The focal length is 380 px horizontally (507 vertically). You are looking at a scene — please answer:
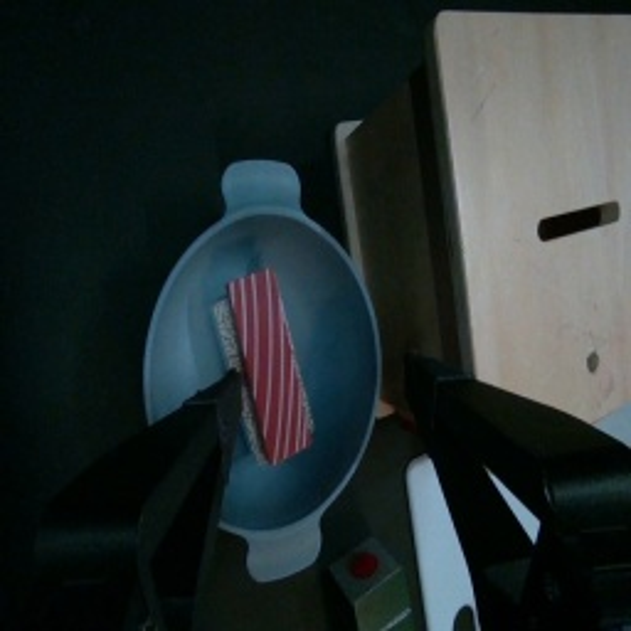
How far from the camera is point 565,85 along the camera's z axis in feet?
0.567

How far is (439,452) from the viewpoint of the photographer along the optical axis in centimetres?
12.1

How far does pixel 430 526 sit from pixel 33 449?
10.05 inches

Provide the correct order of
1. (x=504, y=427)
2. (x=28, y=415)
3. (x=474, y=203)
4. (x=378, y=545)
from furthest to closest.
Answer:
(x=378, y=545) > (x=28, y=415) > (x=474, y=203) > (x=504, y=427)

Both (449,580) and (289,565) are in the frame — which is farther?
(449,580)

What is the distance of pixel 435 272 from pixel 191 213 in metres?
0.138

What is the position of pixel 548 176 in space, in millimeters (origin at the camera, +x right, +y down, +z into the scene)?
(109, -49, 172)

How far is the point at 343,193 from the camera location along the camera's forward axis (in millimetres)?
239

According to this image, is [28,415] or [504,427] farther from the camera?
[28,415]

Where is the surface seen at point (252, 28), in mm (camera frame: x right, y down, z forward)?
(-34, -133, 233)

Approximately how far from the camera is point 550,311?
0.174 m

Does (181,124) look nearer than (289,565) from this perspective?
No

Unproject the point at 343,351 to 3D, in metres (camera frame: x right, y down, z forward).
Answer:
(0.019, 0.013, 0.209)

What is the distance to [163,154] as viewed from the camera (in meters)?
0.216

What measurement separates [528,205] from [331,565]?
0.199 meters

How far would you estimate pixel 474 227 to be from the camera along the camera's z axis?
15.4 centimetres

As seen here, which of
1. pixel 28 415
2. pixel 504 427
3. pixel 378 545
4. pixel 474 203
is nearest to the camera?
pixel 504 427

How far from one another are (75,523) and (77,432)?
155mm

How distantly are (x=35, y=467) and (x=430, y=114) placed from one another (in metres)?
0.231

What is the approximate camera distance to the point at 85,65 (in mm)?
202

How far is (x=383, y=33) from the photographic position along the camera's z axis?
264mm

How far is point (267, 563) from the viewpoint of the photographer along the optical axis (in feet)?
0.541

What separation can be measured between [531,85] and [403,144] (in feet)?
0.184
